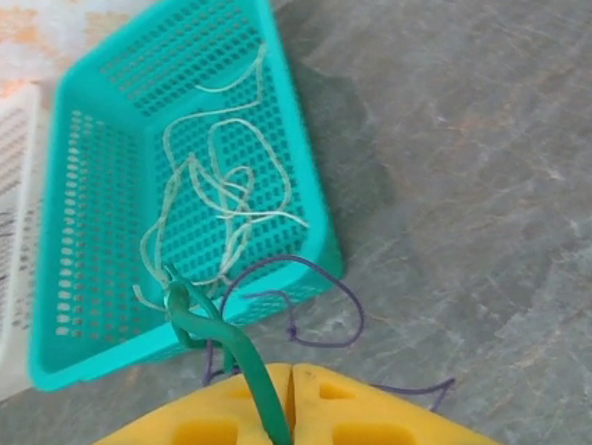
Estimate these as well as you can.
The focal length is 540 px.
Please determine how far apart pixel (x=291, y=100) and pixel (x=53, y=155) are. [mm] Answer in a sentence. Pixel (x=53, y=155) lies at a distance from pixel (x=291, y=100) of about 270 mm.
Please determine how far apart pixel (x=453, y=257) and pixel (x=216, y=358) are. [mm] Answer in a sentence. Pixel (x=216, y=358) lies at a distance from pixel (x=453, y=257) of about 210 mm.
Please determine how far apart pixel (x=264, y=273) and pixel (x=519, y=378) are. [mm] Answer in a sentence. Pixel (x=519, y=378) lies at a distance from pixel (x=264, y=273) of about 210 mm.
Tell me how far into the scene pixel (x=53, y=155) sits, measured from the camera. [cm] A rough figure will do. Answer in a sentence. The estimated depth of pixel (x=53, y=155) from the camera is 52 cm.
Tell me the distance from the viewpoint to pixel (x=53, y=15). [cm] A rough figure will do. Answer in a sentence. Pixel (x=53, y=15) has a depth from the camera of 56 cm.
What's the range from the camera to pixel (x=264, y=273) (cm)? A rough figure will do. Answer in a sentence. Along the camera's viewing axis, pixel (x=264, y=273) is 46 cm out.
